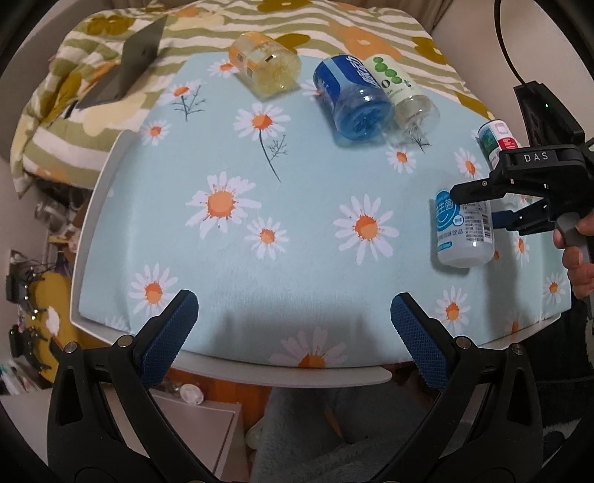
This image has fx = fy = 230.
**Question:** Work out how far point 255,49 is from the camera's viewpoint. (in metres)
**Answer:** 0.197

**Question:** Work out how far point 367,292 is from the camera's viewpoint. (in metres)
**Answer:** 0.184

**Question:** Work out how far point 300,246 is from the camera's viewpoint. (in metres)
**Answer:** 0.191

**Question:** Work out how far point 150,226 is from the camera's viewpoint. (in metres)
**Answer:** 0.182

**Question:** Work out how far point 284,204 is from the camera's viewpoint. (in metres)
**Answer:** 0.202

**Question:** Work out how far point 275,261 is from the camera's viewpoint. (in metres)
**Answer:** 0.185

